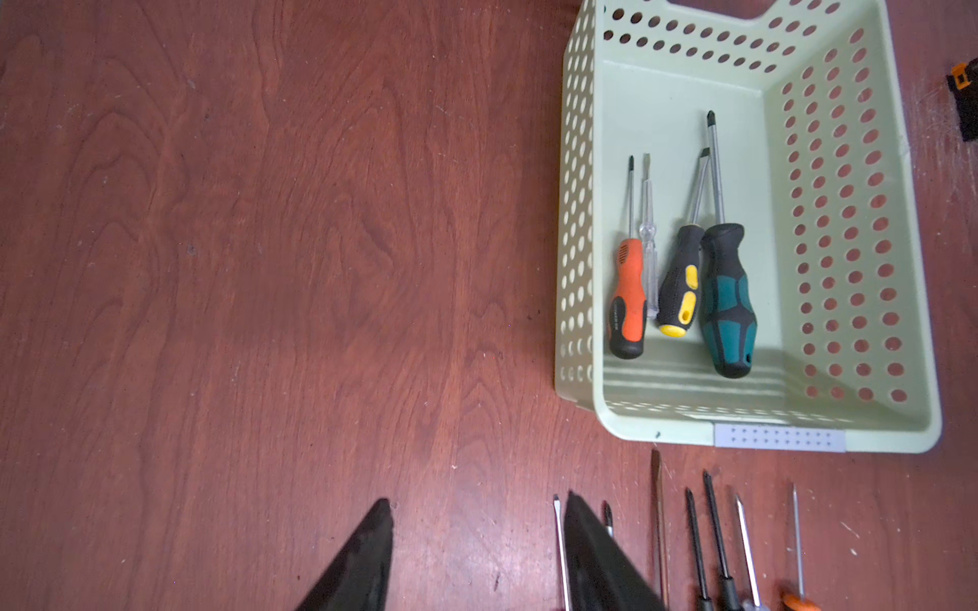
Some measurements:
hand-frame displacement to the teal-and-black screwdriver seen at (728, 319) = Right by 0.177 m, then down by 0.029 m, then forward by 0.156 m.
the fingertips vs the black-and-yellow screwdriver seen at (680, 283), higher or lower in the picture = Lower.
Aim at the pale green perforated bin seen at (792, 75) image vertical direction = Up.
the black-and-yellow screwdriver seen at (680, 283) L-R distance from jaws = Right by 0.147 m.
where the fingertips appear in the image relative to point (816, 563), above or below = Above.
